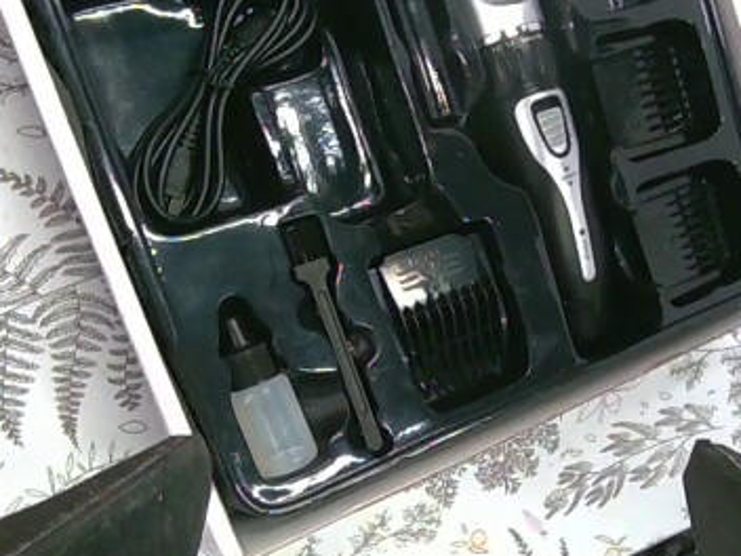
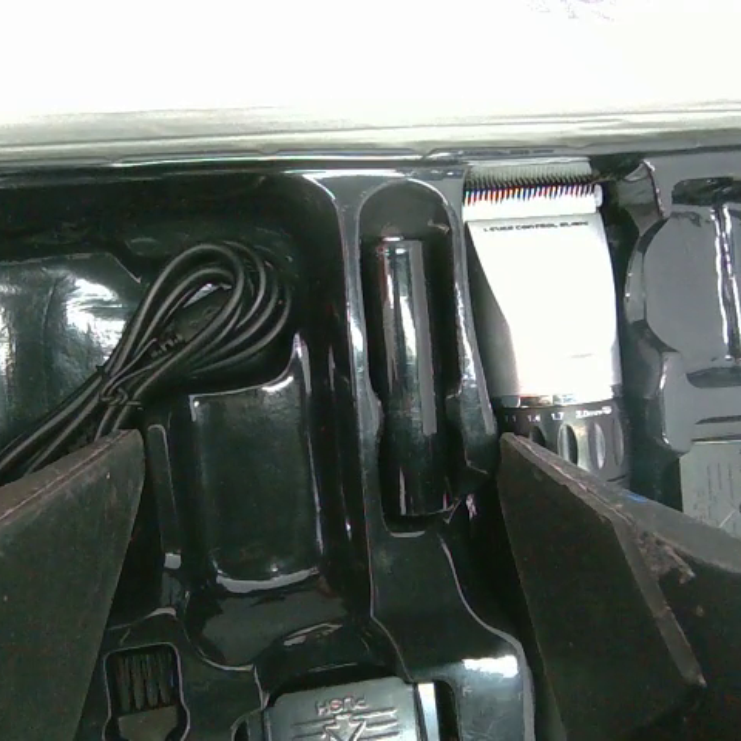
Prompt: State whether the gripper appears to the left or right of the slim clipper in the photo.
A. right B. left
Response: B.

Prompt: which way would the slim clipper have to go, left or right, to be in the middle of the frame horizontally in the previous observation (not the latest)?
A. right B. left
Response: B.

